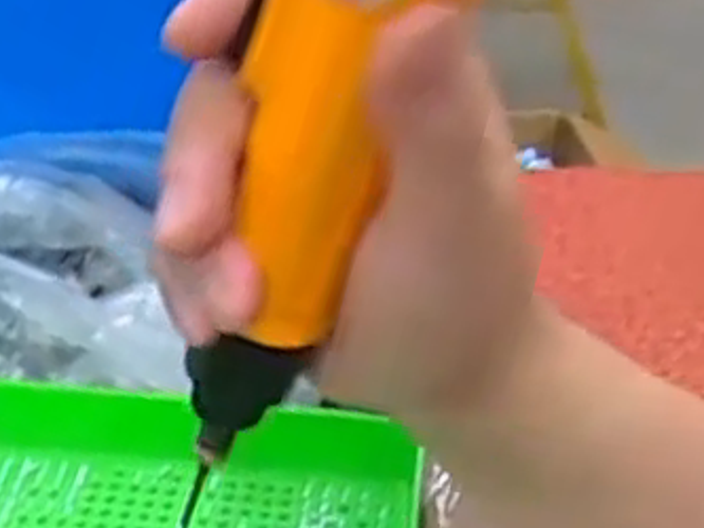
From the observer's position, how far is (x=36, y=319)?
0.485m

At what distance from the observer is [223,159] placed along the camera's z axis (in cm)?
28.2

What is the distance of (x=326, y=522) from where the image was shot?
0.452m

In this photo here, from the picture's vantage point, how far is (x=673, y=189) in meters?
1.262

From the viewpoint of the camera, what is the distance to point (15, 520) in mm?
450

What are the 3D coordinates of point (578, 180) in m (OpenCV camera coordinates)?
(0.216, -0.078, 1.233)

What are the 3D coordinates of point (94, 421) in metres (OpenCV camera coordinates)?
(-0.098, 0.060, 0.484)

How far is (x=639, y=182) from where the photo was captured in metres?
1.264

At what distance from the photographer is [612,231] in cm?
115.1

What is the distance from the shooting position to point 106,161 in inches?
22.52

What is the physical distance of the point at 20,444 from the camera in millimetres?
488
